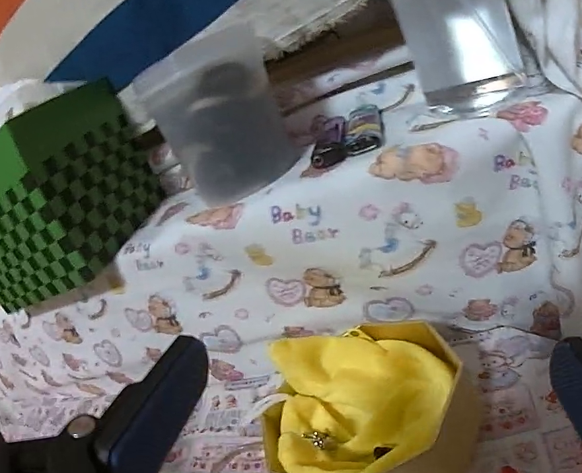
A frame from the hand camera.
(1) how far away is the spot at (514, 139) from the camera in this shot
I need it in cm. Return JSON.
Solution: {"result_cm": 18.8}
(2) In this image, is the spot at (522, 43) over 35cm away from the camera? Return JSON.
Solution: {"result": false}
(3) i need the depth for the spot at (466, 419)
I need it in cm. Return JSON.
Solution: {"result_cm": 17.5}
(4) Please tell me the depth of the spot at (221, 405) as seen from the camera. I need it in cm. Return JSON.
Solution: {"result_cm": 31.4}
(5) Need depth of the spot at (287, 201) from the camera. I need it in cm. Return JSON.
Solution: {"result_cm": 23.9}
